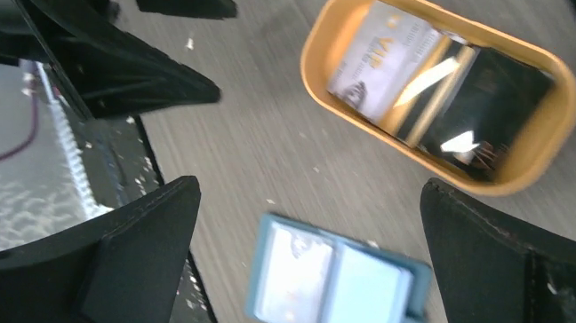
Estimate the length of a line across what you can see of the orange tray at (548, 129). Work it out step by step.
True size ≈ 19.0 cm
Edge pixels: (314, 25), (559, 148)
Size in pixels = √((559 − 314)² + (148 − 25)²) = 274 px
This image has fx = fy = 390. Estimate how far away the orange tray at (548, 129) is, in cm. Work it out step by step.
Depth = focal length × true size / size in pixels = 390 × 19.0 / 274 = 27.0 cm
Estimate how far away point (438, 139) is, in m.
0.286
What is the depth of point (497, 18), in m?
0.288
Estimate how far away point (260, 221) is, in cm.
37.3
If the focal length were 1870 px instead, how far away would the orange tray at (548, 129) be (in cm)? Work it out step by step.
Depth = focal length × true size / size in pixels = 1870 × 19.0 / 274 = 129.7 cm
